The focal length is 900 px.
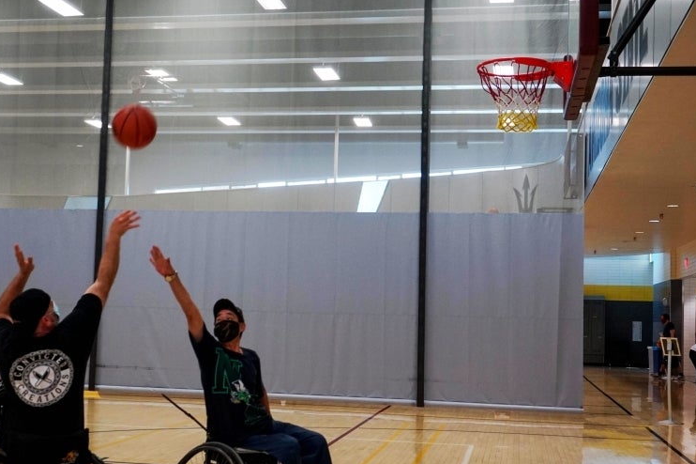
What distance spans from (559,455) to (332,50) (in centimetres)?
760

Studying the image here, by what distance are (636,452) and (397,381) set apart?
4.72 meters

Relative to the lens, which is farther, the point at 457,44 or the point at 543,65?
the point at 457,44

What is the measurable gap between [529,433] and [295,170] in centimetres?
558

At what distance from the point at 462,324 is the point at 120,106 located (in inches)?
256

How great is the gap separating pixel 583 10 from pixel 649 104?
2840mm

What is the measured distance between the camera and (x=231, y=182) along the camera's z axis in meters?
14.3

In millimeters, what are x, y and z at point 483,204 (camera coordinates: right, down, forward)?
(2017, -411, 13559)

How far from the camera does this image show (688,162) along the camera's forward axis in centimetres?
1122

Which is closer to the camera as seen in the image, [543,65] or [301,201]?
[543,65]

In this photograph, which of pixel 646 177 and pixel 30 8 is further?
pixel 30 8

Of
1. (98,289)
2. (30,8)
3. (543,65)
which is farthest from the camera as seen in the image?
(30,8)

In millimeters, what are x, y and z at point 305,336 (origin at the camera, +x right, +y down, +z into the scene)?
(-656, 1605, 13842)

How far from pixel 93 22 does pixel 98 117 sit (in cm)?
162

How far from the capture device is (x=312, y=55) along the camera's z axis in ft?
47.0

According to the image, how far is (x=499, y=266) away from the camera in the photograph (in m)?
13.4

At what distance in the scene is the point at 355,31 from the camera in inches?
561

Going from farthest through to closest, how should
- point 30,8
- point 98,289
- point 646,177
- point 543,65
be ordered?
point 30,8
point 646,177
point 543,65
point 98,289

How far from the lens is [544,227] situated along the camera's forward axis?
13.3 meters

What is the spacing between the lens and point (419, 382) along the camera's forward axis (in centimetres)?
1336

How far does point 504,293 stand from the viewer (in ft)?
43.9

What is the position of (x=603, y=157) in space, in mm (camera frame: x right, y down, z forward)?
(3310, -965, 11848)

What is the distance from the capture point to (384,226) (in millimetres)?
13752
